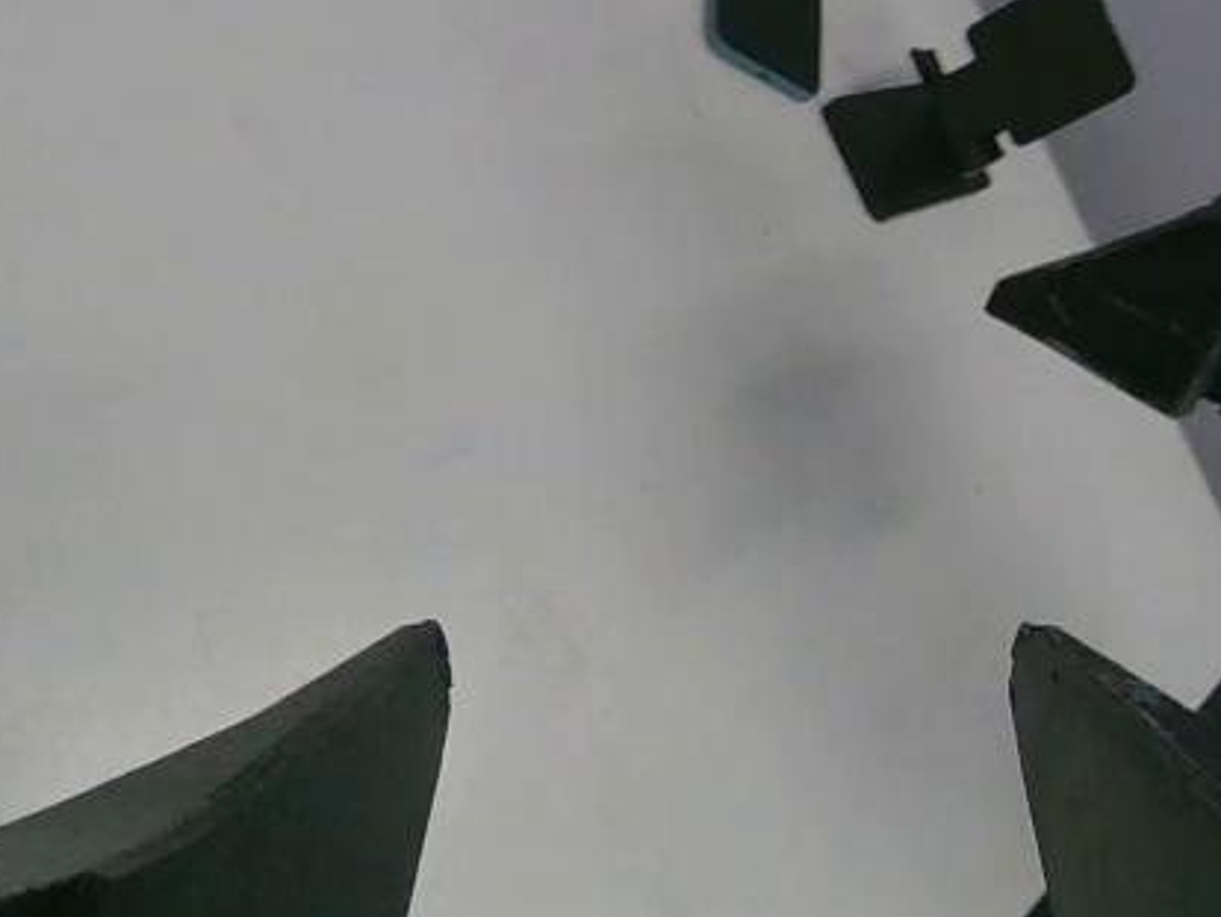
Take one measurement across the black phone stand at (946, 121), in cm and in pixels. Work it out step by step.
Real size ≈ 14.5 cm
Opposite edges: (851, 171), (1115, 33)
Size in pixels = √((1115 − 851)² + (171 − 33)²) = 298 px
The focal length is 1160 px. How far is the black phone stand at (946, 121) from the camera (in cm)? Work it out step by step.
Distance = focal length × real size / size in pixels = 1160 × 14.5 / 298 = 56.4 cm
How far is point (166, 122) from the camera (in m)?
0.385
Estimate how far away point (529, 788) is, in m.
0.403
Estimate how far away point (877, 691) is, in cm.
52.1
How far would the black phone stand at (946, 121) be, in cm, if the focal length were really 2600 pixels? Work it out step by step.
Distance = focal length × real size / size in pixels = 2600 × 14.5 / 298 = 126.5 cm
